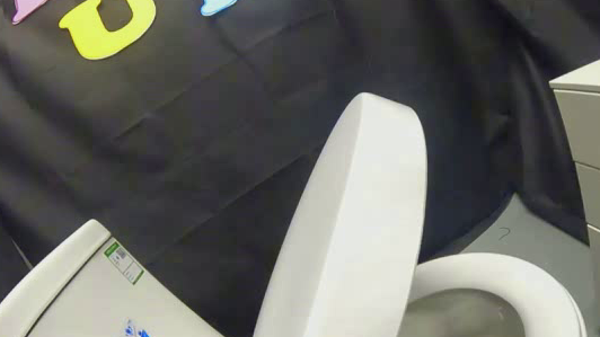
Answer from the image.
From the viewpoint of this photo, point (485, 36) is 98.0 centimeters away.
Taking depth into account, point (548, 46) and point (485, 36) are 22.0 centimeters apart.
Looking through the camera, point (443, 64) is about 104.9 centimeters away.
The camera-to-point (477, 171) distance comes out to 108.5 centimeters.
